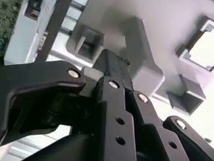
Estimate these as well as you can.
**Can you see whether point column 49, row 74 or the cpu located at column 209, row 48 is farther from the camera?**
The cpu located at column 209, row 48.

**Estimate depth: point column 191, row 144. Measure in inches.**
4.4 inches.

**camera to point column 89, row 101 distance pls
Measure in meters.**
0.116 meters.

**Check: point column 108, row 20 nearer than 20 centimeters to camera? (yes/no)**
No.

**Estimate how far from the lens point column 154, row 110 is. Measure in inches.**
5.0 inches.

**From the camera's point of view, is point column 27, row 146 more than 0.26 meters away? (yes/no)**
Yes.

